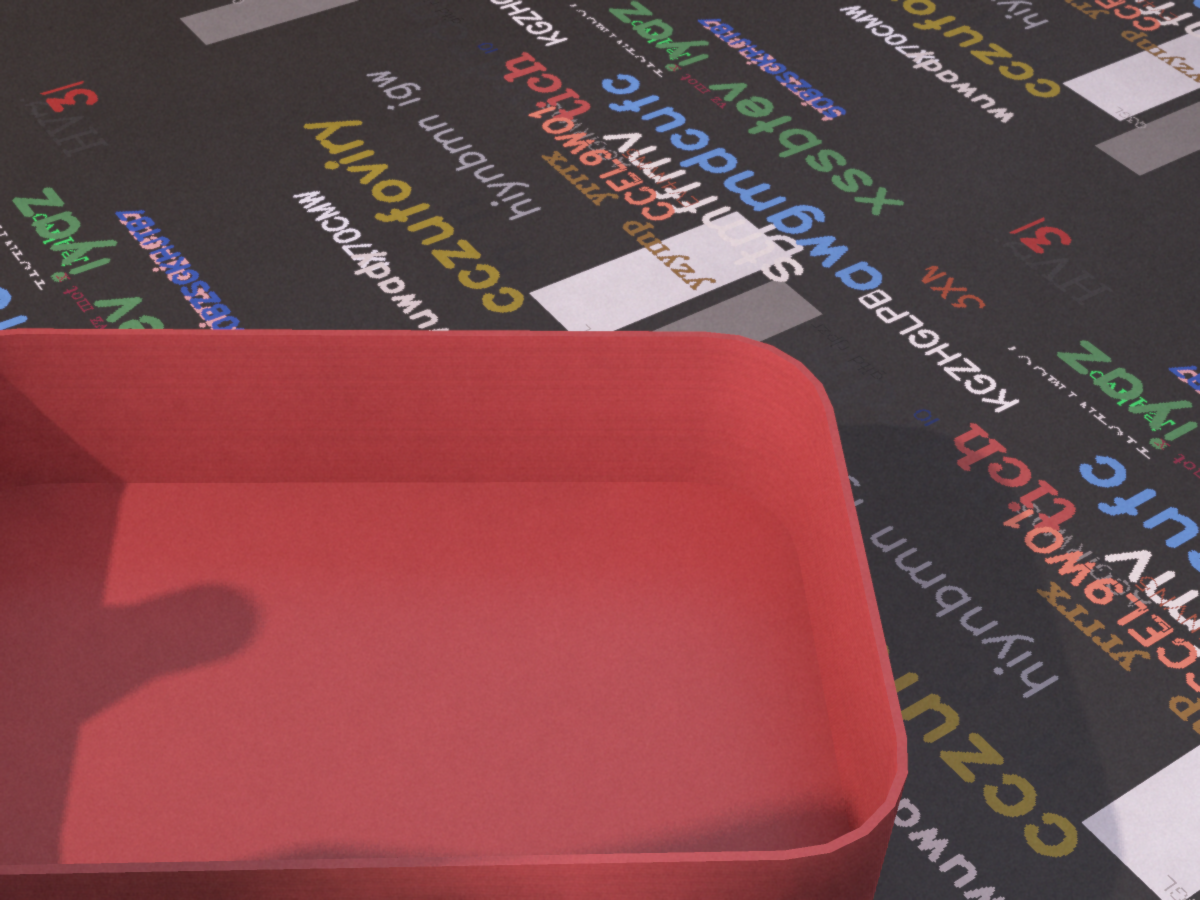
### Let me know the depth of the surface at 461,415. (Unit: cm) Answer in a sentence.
The distance between the camera and the surface at 461,415 comes out to 62.7cm.

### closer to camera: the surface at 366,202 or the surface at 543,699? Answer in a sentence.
Of the two, the surface at 366,202 and the surface at 543,699, the one nearest the camera is the surface at 543,699.

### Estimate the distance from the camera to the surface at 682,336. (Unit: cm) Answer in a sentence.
The surface at 682,336 has a depth from the camera of 60.9cm.

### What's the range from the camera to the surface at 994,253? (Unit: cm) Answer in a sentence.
The distance between the lens and the surface at 994,253 is 76.8cm.

